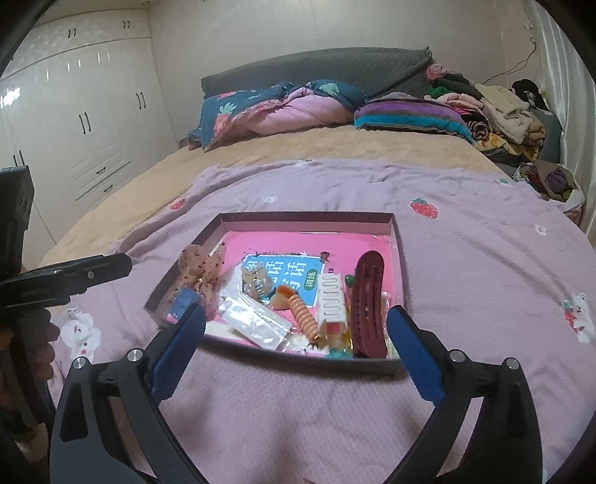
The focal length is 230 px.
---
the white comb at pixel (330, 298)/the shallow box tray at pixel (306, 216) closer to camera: The white comb
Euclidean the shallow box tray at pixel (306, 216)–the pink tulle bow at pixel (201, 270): 0.179 m
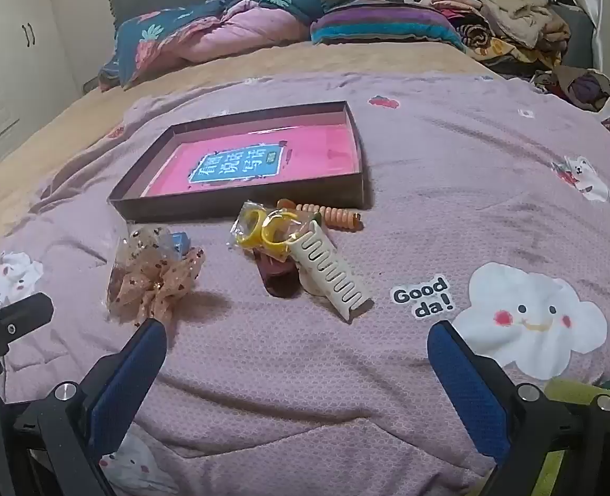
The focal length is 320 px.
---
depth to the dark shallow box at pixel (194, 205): 0.332 m
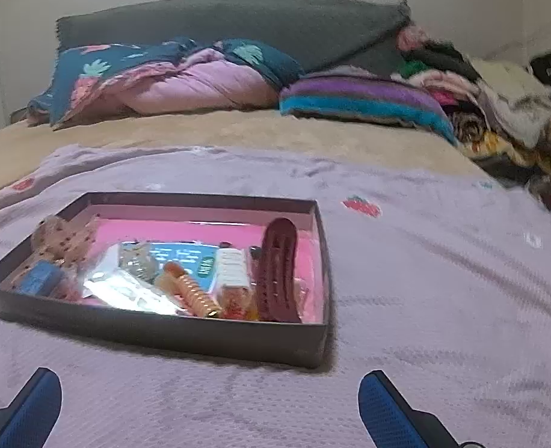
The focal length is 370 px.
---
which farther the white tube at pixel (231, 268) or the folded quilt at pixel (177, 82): The folded quilt
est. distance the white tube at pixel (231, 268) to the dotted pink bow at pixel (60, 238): 0.192 m
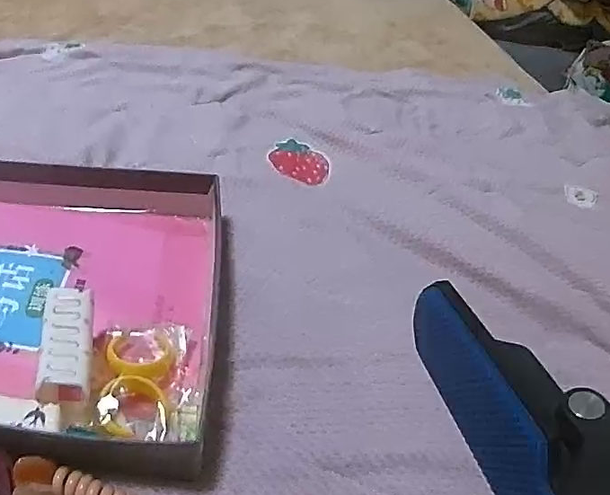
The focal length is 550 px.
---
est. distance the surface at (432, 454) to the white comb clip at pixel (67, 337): 0.202 m
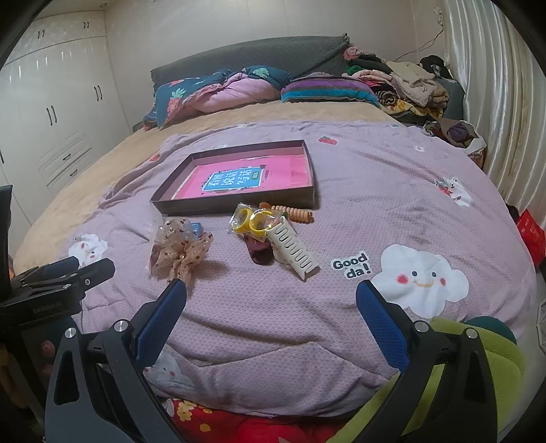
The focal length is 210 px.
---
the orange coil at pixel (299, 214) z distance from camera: 0.309 m
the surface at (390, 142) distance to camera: 0.510 m
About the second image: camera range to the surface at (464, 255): 0.258 m
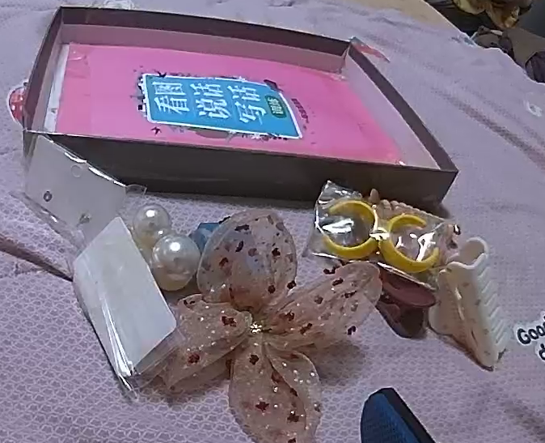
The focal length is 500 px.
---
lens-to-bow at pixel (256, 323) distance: 0.227 m
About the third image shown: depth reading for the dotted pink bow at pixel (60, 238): 0.336 m
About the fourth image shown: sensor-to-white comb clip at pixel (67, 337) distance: 0.266 m
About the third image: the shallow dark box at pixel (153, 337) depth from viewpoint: 0.249 m
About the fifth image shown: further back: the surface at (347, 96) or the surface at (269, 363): The surface at (347, 96)
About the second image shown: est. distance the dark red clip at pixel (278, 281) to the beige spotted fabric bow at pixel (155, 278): 0.107 m
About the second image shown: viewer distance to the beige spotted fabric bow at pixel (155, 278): 0.257 m
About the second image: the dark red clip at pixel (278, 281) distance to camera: 0.273 m
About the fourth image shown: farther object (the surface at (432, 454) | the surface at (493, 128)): The surface at (493, 128)
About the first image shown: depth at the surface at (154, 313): 0.229 m
